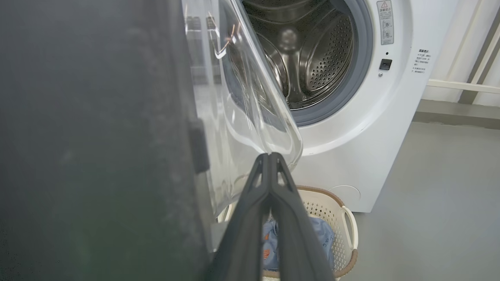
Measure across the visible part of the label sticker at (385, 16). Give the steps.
Physical size ≈ 7.9 cm
Opposite edges: (383, 0), (389, 43)
Size in pixels = √((389 − 383)² + (43 − 0)²) = 43 px
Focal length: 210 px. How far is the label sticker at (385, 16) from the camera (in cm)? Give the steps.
Distance = focal length × physical size ÷ size in pixels = 210 × 7.9 ÷ 43 = 38.6 cm
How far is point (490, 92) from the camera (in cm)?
127.1
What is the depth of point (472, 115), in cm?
127.2
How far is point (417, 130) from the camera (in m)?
1.179
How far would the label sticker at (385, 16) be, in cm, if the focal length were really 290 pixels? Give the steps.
Distance = focal length × physical size ÷ size in pixels = 290 × 7.9 ÷ 43 = 53.3 cm
